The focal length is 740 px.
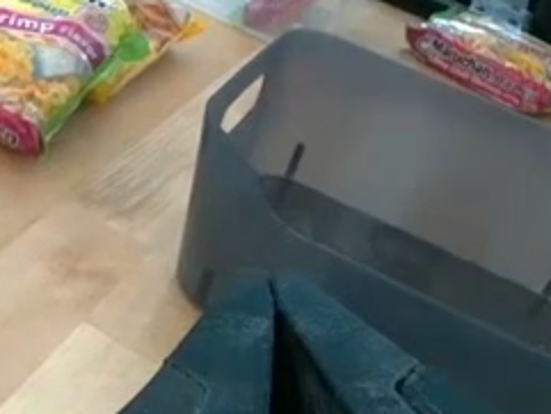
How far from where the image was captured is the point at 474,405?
69 mm

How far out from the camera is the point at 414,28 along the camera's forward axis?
2.002 ft

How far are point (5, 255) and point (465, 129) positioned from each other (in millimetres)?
223

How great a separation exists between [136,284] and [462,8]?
20.81 inches

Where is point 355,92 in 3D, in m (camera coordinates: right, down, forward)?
(0.039, -0.057, 0.376)

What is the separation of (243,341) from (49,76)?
0.290 meters

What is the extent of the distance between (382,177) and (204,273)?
0.135 metres

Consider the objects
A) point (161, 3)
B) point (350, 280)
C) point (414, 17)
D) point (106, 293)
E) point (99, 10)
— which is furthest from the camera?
point (414, 17)

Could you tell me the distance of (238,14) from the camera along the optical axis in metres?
0.551

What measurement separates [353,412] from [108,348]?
21.9cm

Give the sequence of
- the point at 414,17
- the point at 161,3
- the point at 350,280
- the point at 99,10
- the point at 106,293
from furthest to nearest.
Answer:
the point at 414,17 → the point at 161,3 → the point at 99,10 → the point at 106,293 → the point at 350,280

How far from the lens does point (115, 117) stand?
0.400m

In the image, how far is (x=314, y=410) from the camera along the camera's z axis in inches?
3.11

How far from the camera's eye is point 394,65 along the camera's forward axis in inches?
14.37

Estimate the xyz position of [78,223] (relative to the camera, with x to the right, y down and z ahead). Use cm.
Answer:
(-8.7, 0.7, 32.2)

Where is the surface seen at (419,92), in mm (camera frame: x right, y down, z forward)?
(69, -56, 368)

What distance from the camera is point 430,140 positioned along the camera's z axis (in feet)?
1.235

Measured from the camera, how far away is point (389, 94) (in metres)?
0.372

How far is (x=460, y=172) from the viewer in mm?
379

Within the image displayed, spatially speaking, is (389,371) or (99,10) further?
(99,10)

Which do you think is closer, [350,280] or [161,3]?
[350,280]

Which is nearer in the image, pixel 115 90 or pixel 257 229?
pixel 257 229

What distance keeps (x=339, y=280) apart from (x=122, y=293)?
91mm
